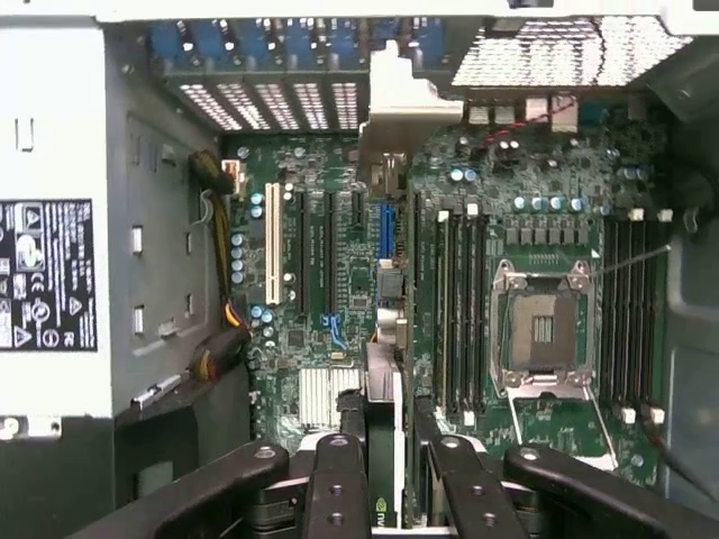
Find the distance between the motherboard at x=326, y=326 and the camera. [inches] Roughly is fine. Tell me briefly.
Measured from the camera, the motherboard at x=326, y=326 is 13in away.
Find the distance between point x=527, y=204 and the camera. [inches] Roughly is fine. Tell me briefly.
Measured from the camera, point x=527, y=204 is 13in away.
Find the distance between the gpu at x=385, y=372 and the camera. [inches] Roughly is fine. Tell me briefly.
Measured from the camera, the gpu at x=385, y=372 is 6in away.
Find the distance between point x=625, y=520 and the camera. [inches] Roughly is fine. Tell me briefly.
Measured from the camera, point x=625, y=520 is 3in away.
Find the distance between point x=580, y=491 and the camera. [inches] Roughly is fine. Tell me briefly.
Measured from the camera, point x=580, y=491 is 3in away.
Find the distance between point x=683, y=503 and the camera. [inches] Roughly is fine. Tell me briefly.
Measured from the camera, point x=683, y=503 is 12in away.
